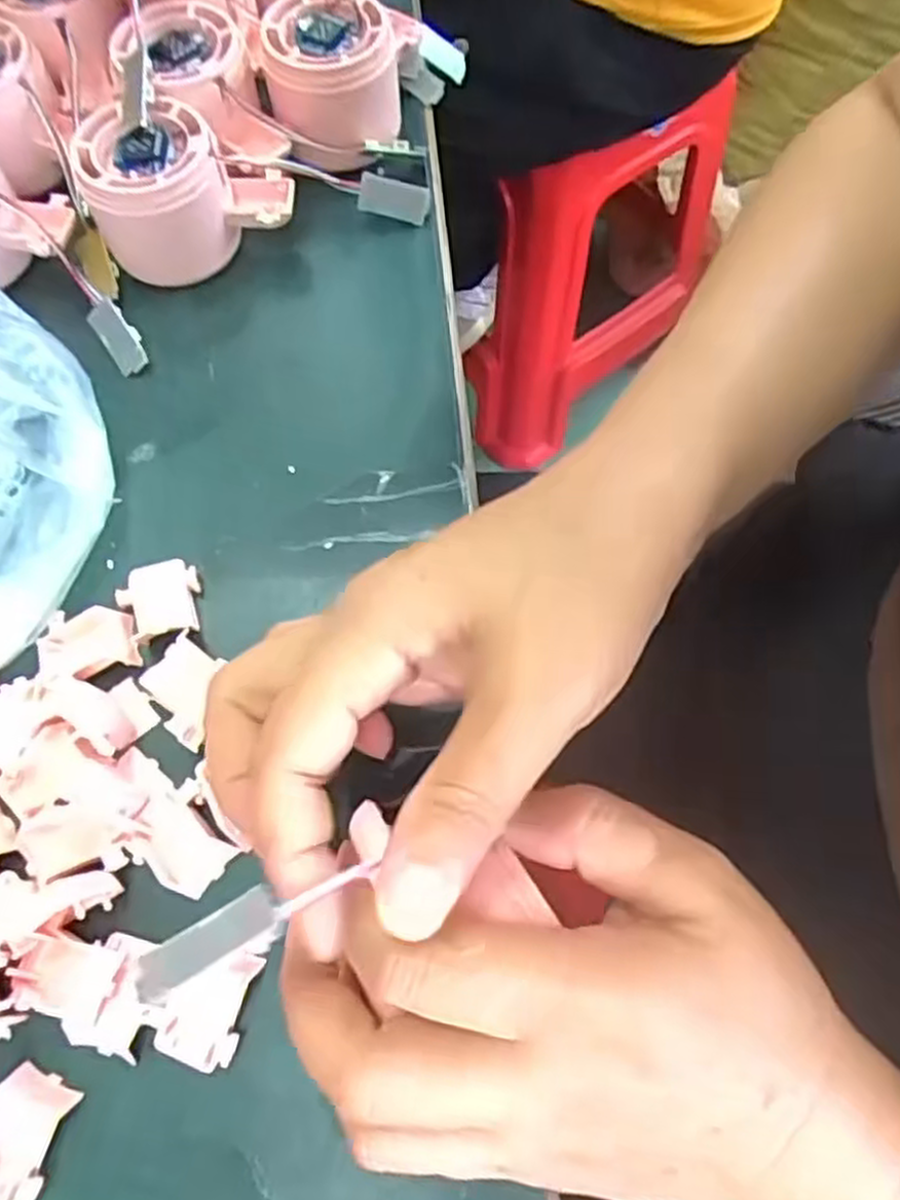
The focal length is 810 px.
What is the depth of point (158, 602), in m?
0.293
